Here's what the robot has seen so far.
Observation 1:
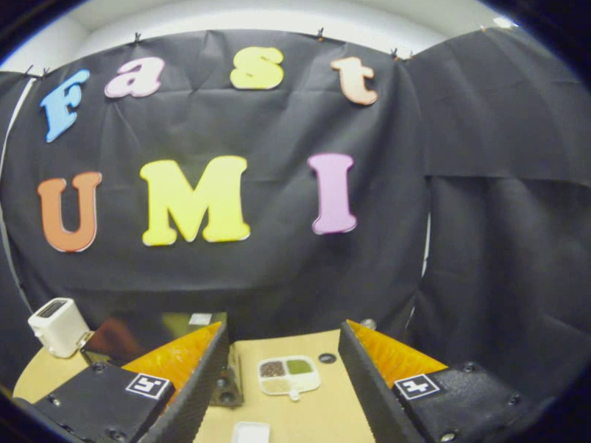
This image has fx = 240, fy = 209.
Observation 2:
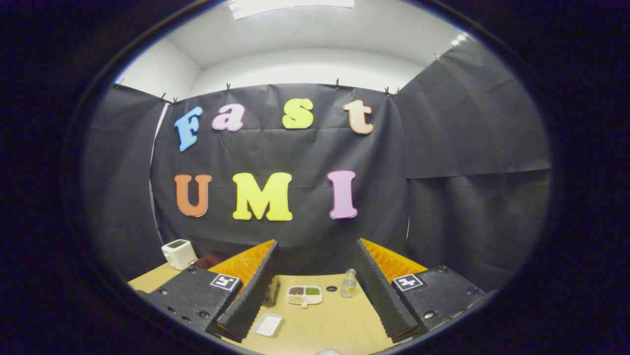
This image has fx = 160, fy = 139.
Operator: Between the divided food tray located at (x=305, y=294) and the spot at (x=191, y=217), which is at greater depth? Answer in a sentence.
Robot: That's the spot at (x=191, y=217).
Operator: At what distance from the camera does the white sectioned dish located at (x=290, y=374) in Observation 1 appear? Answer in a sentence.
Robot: It's 496 millimetres away.
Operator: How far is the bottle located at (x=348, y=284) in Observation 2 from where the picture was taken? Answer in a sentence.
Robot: I'd say 500 millimetres.
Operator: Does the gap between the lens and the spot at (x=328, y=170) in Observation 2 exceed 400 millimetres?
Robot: Yes
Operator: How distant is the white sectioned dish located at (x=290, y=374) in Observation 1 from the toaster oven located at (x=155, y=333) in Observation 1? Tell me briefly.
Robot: ~364 millimetres
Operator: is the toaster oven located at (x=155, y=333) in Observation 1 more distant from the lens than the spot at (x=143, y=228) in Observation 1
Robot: No
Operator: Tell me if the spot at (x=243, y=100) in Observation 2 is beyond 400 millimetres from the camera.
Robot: Yes
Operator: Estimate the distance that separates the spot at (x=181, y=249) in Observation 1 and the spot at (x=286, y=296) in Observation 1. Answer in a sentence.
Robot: It's about 400 millimetres.
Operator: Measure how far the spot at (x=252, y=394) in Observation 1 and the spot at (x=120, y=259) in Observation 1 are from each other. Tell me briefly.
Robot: About 635 millimetres apart.
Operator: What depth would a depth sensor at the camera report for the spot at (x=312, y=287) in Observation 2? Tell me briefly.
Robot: About 613 millimetres from the camera.
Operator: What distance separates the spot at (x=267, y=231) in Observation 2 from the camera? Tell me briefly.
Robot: 831 millimetres, roughly.
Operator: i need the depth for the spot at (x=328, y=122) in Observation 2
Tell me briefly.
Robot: 923 millimetres or so.
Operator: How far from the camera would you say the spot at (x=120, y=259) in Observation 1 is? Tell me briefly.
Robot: Depth: 628 millimetres.
